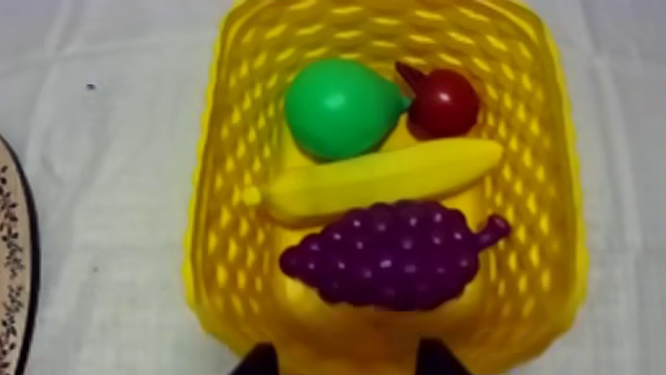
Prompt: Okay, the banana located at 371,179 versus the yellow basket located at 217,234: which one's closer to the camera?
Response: Pretty sure it's the yellow basket.

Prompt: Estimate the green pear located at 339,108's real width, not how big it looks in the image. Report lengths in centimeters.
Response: Roughly 7 centimeters.

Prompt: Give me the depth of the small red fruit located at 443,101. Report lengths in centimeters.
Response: The small red fruit located at 443,101 sits about 31 centimeters away.

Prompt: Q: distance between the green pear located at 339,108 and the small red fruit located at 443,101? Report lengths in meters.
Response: It comes to 0.07 meters.

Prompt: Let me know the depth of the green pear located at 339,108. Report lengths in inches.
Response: Roughly 11 inches from the viewpoint.

